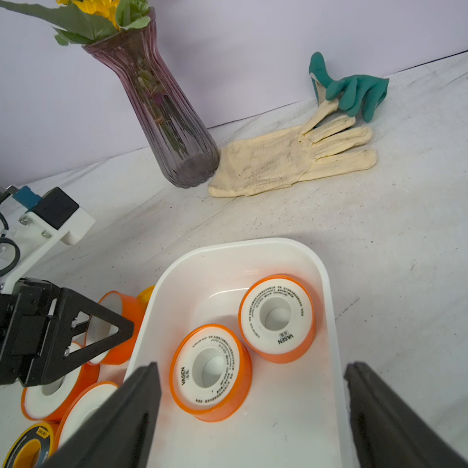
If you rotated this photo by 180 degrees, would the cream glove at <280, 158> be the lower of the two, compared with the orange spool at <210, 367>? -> yes
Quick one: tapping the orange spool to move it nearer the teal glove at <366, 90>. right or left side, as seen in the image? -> left
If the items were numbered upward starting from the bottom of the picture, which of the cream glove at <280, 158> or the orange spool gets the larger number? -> the cream glove
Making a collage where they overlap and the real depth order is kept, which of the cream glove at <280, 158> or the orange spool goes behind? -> the cream glove
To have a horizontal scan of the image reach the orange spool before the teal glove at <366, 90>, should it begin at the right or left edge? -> left
